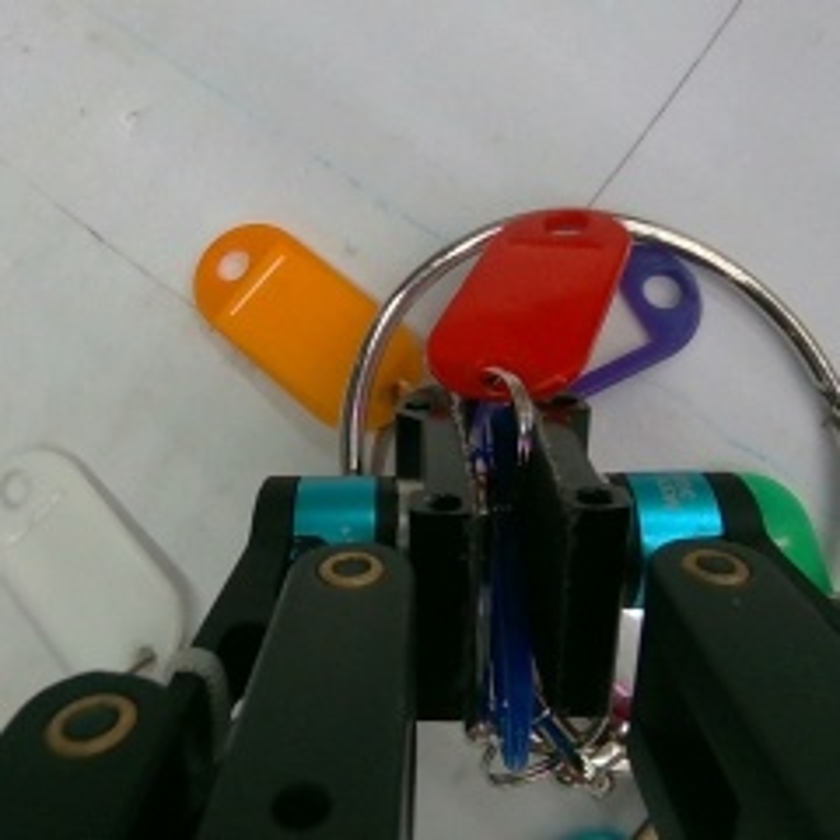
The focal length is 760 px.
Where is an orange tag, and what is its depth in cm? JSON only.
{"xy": [288, 309], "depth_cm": 13.7}
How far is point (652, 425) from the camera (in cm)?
13.0
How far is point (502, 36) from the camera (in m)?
0.145
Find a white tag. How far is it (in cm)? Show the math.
Position in the image: (92, 589)
Edges: (3, 467), (140, 653)
Apparent span = √((140 - 3)² + (653 - 467)²) = 231 px
Actual span ≈ 4.2 cm
Depth = focal length · actual span / apparent span = 760 · 4.2 / 231 = 13.8 cm
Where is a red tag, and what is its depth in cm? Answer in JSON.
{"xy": [526, 309], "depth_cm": 9.1}
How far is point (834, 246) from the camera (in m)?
0.133
